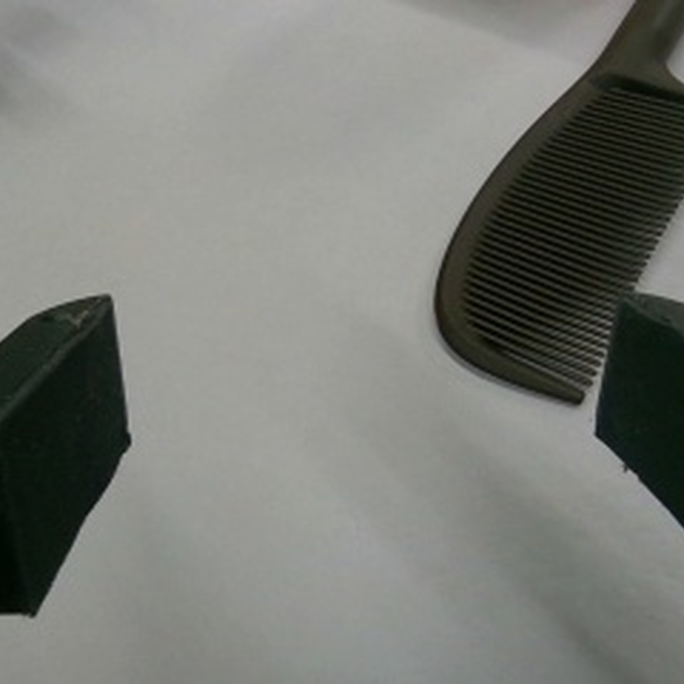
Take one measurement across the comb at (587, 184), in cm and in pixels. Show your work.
True span ≈ 4.9 cm
Edge pixels: (515, 145), (665, 227)
Span in the image = √((665 − 515)² + (227 − 145)²) = 171 px
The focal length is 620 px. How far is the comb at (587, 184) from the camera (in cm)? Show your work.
Depth = focal length × true span / span in the image = 620 × 4.9 / 171 = 17.8 cm
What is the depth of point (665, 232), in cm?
16.7
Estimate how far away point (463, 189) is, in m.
0.197
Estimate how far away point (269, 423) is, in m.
0.172
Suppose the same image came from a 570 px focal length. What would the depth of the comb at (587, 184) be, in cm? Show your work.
Depth = focal length × true span / span in the image = 570 × 4.9 / 171 = 16.3 cm
